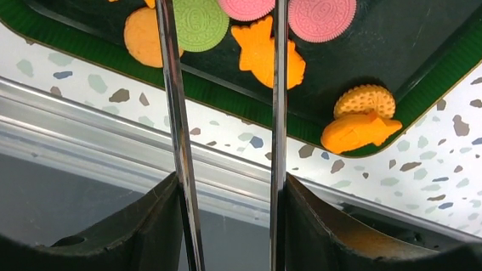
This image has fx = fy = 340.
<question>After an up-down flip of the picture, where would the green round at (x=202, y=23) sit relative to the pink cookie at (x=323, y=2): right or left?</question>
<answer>left</answer>
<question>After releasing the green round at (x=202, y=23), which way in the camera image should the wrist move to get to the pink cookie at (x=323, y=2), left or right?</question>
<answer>right</answer>
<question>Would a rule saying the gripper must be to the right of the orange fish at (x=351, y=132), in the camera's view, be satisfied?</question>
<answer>no</answer>
